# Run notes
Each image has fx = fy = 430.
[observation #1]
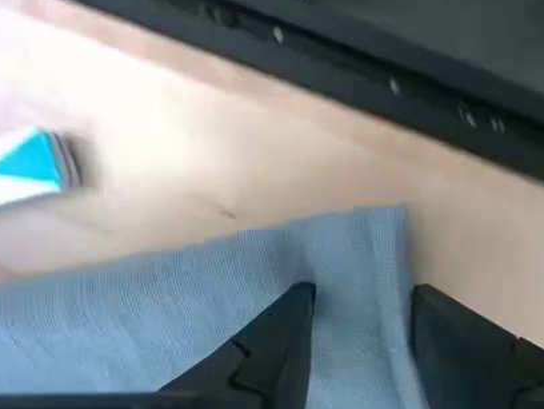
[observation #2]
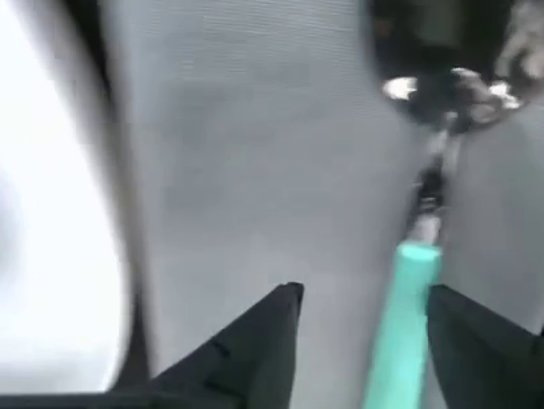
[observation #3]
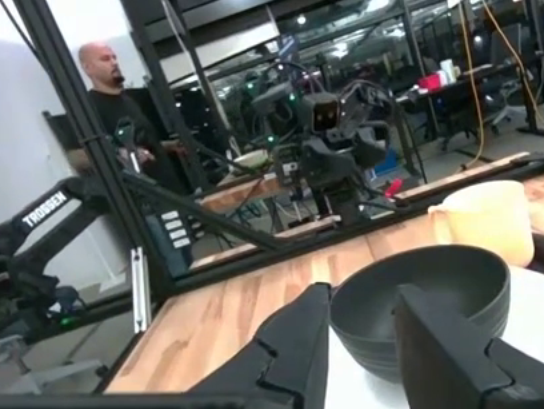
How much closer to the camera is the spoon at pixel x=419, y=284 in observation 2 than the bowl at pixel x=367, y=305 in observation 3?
29.4 centimeters.
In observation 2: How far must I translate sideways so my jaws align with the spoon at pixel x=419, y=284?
Right by 1.2 centimeters.
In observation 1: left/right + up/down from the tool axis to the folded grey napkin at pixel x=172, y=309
Left by 5.1 centimeters, down by 0.1 centimeters.
